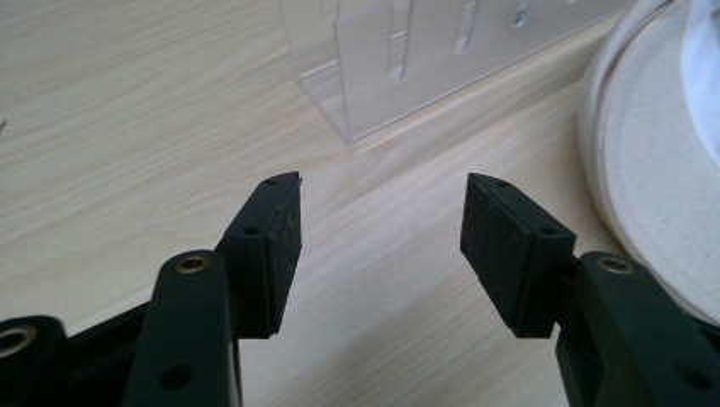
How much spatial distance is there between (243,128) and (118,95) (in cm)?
9.2

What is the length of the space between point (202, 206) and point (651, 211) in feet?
0.627

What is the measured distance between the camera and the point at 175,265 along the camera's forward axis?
0.072 meters

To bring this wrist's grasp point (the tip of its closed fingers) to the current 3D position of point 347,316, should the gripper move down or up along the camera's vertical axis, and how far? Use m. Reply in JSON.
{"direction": "down", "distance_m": 0.042}

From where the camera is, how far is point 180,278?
2.66 inches

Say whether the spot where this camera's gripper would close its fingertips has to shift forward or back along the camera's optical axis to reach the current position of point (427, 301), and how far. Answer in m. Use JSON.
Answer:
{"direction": "forward", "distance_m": 0.033}

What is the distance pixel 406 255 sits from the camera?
15.6cm

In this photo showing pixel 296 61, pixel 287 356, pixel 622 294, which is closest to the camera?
pixel 622 294

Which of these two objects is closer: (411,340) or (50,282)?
(411,340)

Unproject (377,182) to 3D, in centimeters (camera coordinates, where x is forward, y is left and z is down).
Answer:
(17.7, -0.8, -1.0)

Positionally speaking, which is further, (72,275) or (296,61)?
(296,61)

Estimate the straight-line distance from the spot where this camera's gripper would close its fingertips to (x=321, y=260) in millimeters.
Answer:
57

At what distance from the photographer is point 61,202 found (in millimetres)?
182

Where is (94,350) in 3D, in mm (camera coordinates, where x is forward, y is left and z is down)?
(65, 47, 26)

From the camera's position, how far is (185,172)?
0.188 m

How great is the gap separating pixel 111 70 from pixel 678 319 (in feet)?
0.988

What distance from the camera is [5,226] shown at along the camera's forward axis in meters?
0.176

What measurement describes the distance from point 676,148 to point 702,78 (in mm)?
40

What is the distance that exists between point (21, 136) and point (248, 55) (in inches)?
5.46

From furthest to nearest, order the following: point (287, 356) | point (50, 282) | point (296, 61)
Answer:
point (296, 61) > point (50, 282) > point (287, 356)

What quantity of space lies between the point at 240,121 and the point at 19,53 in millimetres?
190

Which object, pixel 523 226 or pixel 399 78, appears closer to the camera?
pixel 523 226

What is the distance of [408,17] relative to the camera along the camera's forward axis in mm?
151

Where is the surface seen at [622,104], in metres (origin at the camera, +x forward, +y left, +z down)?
(0.150, -0.107, -0.041)

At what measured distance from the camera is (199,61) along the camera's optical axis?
0.785ft

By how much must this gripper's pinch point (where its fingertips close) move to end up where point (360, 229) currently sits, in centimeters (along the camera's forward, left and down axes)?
(5.2, 1.0, 1.0)

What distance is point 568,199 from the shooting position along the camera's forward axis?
0.166 m
